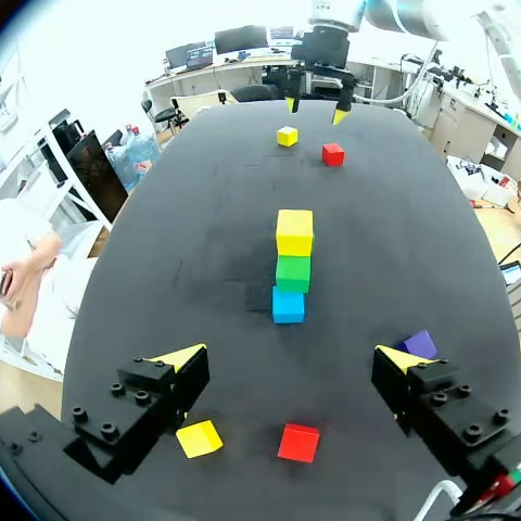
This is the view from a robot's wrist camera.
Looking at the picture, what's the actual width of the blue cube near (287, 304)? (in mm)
29
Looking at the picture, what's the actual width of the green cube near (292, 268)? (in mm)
30
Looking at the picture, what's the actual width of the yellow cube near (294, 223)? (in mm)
31
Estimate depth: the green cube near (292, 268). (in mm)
206
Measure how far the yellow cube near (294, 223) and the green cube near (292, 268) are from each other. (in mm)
41
